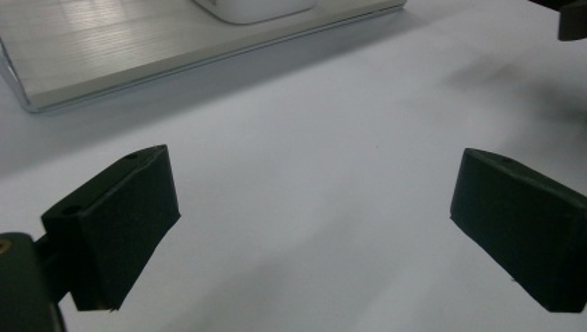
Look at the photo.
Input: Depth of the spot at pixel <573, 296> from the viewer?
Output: The spot at pixel <573, 296> sits about 6.6 centimetres away.
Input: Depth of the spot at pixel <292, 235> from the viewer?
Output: The spot at pixel <292, 235> sits about 15.9 centimetres away.
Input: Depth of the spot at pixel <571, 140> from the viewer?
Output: The spot at pixel <571, 140> sits about 24.5 centimetres away.
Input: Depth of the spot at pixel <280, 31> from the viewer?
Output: The spot at pixel <280, 31> sits about 27.4 centimetres away.
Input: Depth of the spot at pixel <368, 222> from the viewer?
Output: The spot at pixel <368, 222> sits about 17.0 centimetres away.
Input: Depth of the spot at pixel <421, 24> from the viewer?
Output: The spot at pixel <421, 24> sits about 35.4 centimetres away.
